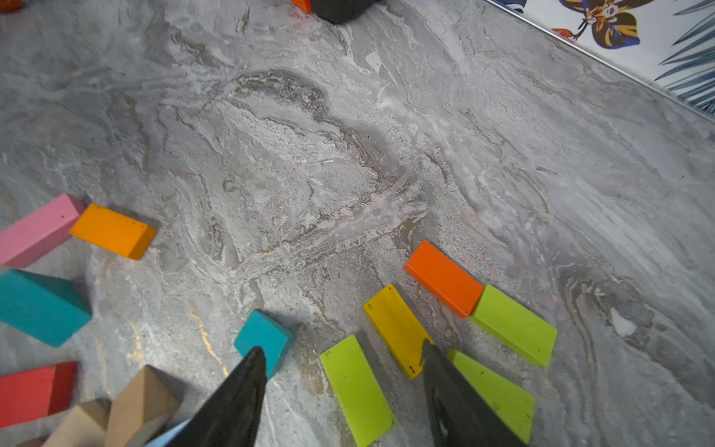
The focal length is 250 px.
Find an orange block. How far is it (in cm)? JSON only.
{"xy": [430, 267], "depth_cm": 21.2}
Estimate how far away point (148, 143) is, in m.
0.258
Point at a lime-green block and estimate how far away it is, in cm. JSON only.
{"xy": [356, 387], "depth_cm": 17.9}
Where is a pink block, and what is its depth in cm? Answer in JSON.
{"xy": [65, 211], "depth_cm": 21.5}
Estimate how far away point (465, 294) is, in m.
0.205
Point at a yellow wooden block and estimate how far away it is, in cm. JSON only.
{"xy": [400, 329], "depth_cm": 19.3}
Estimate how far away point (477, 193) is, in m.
0.261
